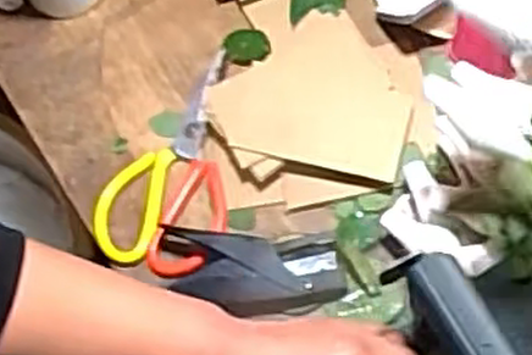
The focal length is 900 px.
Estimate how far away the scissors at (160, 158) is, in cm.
76.5
